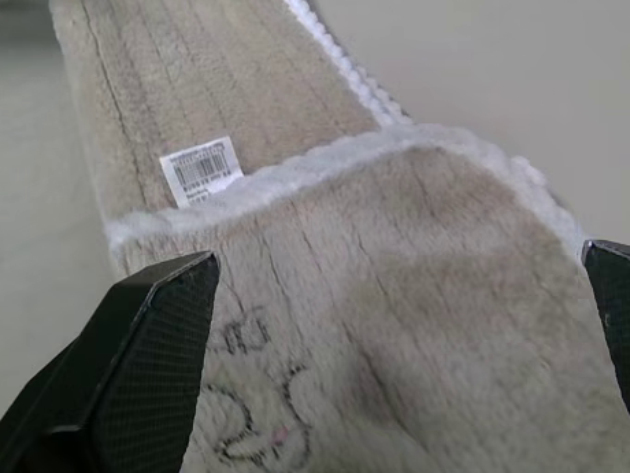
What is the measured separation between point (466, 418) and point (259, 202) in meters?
0.085

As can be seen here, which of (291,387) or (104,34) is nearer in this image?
(291,387)

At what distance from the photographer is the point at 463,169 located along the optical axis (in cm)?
17.3

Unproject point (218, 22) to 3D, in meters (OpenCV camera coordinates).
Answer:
(-0.043, -0.096, 0.243)

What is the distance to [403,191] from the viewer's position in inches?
6.49

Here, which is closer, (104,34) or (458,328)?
(458,328)

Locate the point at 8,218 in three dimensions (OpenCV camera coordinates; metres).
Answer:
(-0.103, -0.006, 0.188)

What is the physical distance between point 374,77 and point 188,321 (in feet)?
0.508

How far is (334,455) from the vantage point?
117 mm

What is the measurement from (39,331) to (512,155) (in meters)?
0.155

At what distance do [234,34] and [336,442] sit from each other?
0.598 ft

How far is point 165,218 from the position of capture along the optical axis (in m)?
0.164

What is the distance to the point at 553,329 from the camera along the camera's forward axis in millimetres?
130

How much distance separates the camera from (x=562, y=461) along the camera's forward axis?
0.368ft

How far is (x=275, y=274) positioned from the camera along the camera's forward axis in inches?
5.95

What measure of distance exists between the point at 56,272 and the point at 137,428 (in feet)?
0.387

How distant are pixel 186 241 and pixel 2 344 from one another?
0.195 feet

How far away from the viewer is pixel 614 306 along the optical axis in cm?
8.9

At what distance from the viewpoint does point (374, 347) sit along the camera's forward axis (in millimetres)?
135

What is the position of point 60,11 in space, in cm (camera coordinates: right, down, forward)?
(-11.3, -10.1, 24.7)
